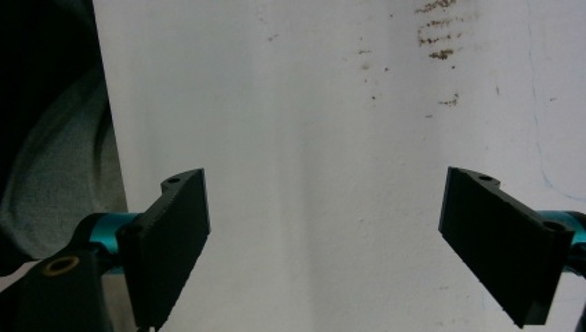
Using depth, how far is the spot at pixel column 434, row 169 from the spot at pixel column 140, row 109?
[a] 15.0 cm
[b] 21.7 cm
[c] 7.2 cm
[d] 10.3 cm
b
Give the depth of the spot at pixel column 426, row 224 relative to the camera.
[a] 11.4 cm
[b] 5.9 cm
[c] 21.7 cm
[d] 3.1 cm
c
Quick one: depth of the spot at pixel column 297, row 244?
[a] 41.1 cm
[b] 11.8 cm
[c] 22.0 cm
c
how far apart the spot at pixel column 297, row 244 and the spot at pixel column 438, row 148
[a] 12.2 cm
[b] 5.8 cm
a
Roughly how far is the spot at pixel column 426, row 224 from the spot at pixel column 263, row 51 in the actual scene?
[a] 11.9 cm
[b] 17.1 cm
b
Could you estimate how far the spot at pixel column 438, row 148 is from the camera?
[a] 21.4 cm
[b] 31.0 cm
a
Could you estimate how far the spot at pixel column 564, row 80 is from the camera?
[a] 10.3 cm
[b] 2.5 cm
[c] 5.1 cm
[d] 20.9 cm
d
